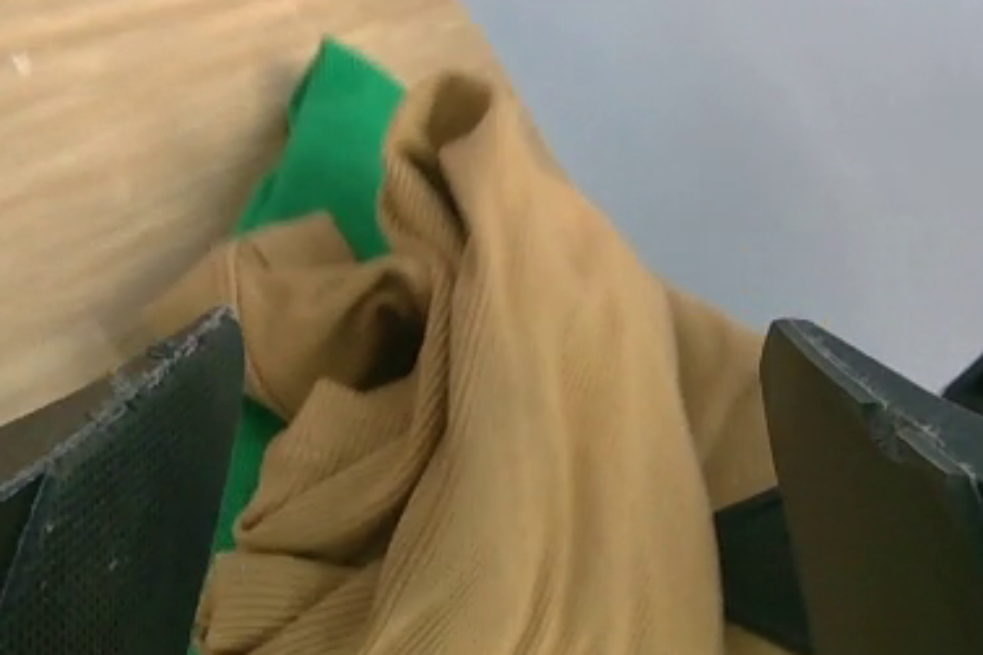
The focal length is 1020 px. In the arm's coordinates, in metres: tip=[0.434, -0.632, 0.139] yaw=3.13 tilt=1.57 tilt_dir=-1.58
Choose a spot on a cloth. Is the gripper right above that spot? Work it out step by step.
Cloth: at (461, 599)
Where the gripper would land: (304, 453)
Offset right in the picture ~ 0.030 m
Offset up in the picture ~ -0.020 m
Picture right, in the arm's axes = (cos(yaw), sin(yaw)) = (cos(3.13), sin(3.13)) = (-1.000, 0.012)
Picture up, in the arm's axes = (-sin(yaw), cos(yaw)) = (-0.012, -1.000)
Move = offset right * picture right + offset up * picture up = 0.030 * (-1.000, 0.012) + (-0.020) * (-0.012, -1.000) = (-0.030, 0.020) m
Goal = tip + move = (0.434, -0.632) + (-0.030, 0.020) = (0.404, -0.612) m
Length of the move = sqrt((-0.030)**2 + 0.020**2) = 0.036 m
Lined up (within 0.02 m)? 0.036 >= 0.02, so no
